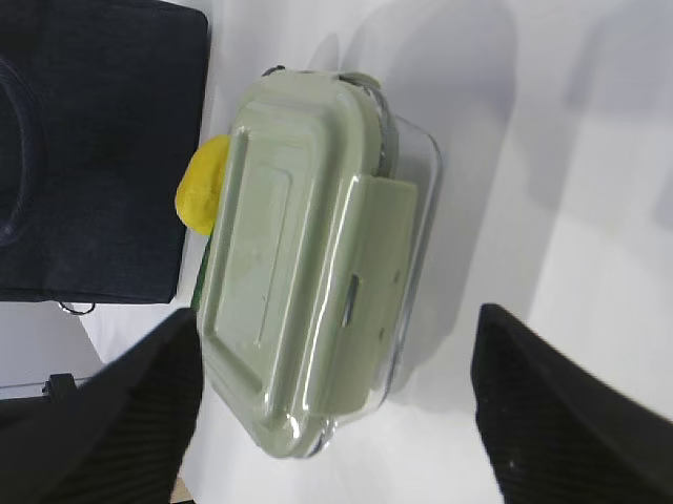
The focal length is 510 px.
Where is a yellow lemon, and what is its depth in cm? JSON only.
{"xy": [197, 196], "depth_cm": 30.5}
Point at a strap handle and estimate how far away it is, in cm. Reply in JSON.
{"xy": [22, 99], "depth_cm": 29.4}
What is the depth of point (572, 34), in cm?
16.5
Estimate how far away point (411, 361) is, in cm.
21.4
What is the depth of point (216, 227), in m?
0.23
